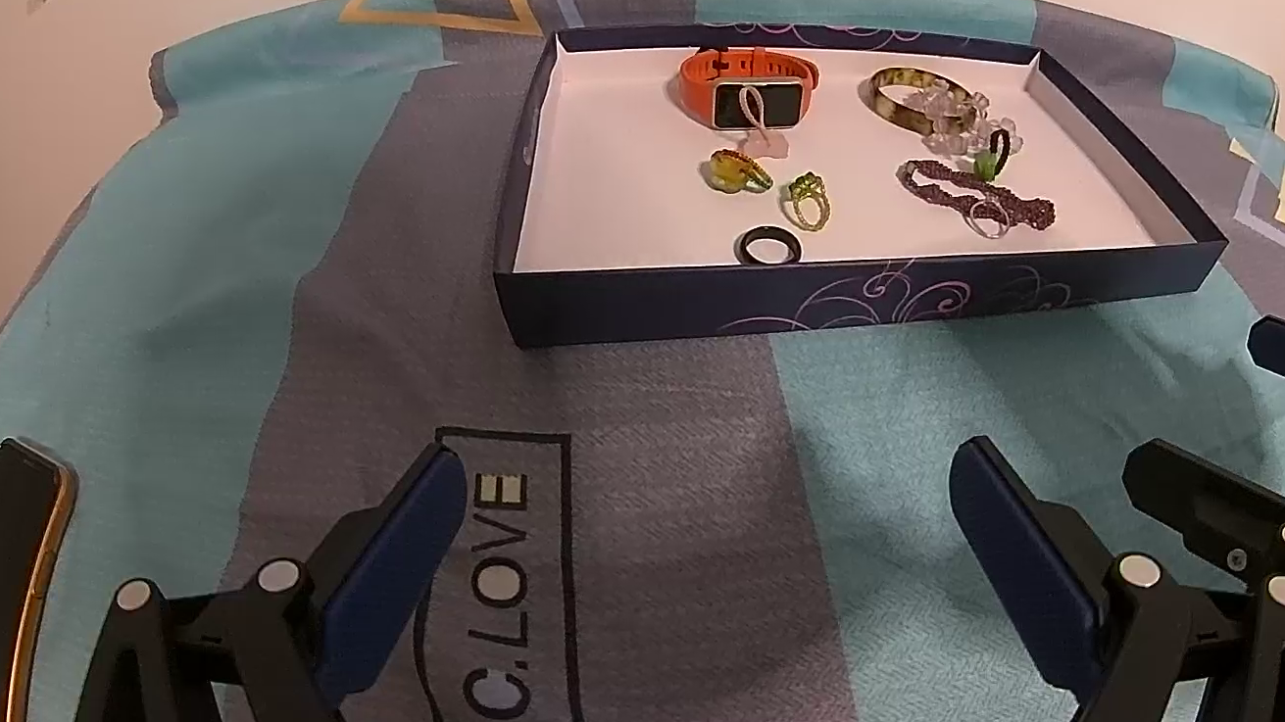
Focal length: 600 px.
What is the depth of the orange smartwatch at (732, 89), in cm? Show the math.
Actual size ≈ 6.1 cm
Edges: (680, 89), (813, 89)
Size in the image = 813 - 680 = 133 px
Distance from the camera = focal length * actual size / size in the image = 600 * 6.1 / 133 = 27.5 cm
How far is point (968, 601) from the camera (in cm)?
12.9
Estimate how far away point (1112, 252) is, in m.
0.184
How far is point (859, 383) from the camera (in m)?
0.180
